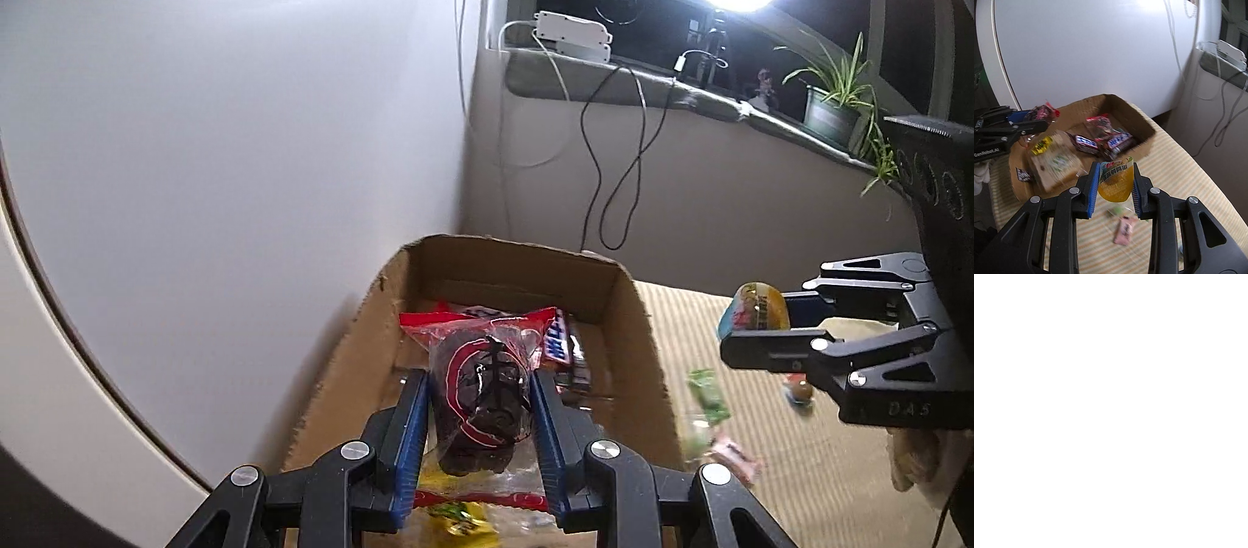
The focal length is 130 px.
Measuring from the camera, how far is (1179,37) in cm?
30.0

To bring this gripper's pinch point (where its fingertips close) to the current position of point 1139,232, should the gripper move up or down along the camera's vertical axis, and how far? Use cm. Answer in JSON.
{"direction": "down", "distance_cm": 11.7}

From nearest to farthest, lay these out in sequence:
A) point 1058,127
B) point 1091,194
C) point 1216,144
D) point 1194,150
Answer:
point 1091,194
point 1058,127
point 1216,144
point 1194,150

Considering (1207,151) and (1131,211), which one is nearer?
(1131,211)

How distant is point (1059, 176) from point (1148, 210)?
0.160 meters

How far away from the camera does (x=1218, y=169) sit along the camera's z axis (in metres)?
0.439

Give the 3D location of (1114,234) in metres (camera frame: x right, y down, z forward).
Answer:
(0.004, 0.151, 0.159)

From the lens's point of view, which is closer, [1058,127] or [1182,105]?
[1058,127]

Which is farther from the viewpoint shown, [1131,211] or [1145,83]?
[1145,83]

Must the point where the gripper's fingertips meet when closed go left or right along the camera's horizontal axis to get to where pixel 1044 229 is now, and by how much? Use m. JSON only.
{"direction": "left", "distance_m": 0.043}

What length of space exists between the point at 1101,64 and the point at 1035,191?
0.309 metres

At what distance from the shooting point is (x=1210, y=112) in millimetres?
421

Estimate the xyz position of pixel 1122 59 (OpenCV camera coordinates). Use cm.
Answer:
(3.0, -19.9, 29.1)

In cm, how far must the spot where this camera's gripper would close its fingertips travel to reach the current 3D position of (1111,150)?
10.8

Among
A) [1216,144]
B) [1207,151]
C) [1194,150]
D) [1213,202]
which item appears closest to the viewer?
[1213,202]

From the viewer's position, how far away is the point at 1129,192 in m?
0.094

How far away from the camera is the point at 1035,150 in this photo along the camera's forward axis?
20.5cm

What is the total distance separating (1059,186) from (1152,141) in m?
0.171

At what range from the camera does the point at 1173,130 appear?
0.660 metres

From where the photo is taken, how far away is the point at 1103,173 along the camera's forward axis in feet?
0.358

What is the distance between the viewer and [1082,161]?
233 mm

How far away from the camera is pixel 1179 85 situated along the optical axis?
48.0cm

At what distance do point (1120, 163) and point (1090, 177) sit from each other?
28mm

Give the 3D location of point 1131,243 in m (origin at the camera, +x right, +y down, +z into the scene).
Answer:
(0.030, 0.163, 0.148)

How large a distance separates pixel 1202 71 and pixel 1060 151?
22.09 inches

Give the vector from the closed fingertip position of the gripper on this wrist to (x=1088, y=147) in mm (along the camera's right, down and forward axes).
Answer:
(-41, -15, 88)

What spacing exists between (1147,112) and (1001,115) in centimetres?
47.6
